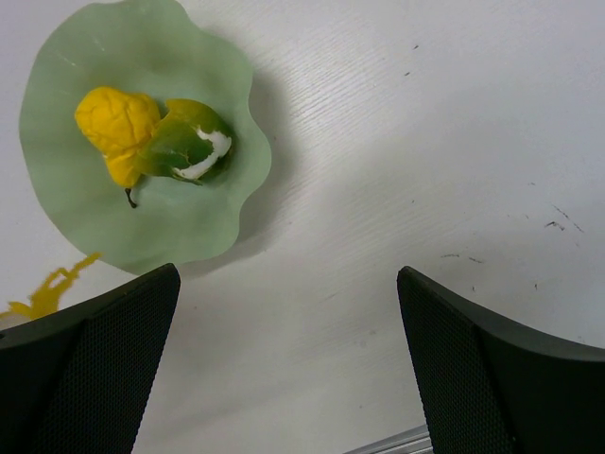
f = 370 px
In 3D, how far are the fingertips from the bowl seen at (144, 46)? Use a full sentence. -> The separation between the fingertips and the bowl seen at (144, 46) measures 10.9 in.
